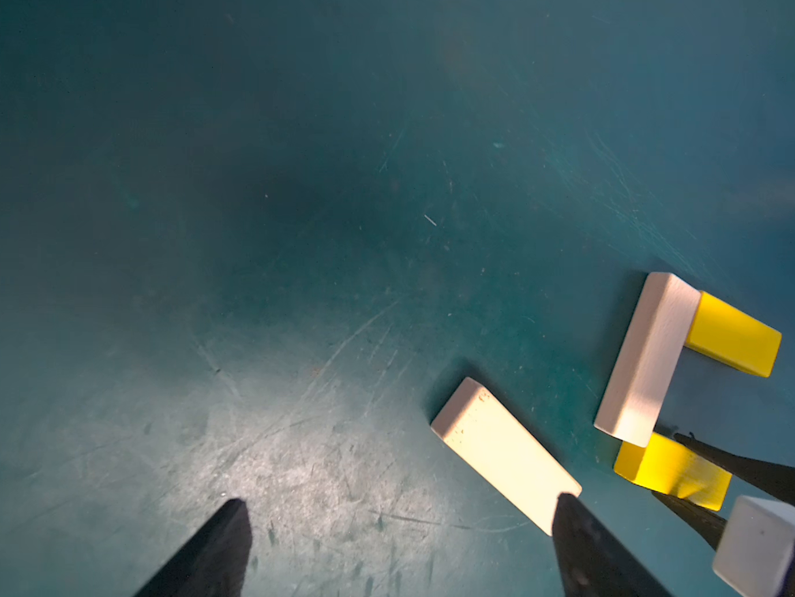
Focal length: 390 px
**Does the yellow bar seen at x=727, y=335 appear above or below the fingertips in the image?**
above

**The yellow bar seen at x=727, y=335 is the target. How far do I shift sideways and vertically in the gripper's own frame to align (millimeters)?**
right 191, down 53

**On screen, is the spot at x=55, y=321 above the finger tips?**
yes

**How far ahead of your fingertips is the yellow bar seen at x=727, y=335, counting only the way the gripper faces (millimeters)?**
122

